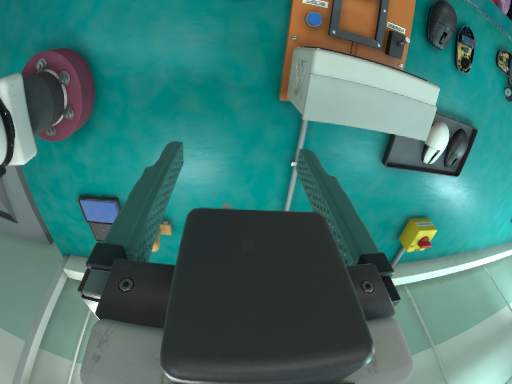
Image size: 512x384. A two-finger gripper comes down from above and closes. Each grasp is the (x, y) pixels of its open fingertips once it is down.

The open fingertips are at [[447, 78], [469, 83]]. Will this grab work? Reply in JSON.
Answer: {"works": false, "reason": "misses"}

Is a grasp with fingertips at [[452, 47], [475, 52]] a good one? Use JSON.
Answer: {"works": true}

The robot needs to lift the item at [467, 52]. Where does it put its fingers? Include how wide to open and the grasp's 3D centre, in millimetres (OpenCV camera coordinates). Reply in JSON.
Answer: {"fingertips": [[452, 45], [475, 53]], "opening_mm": 85, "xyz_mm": [434, -297, 300]}

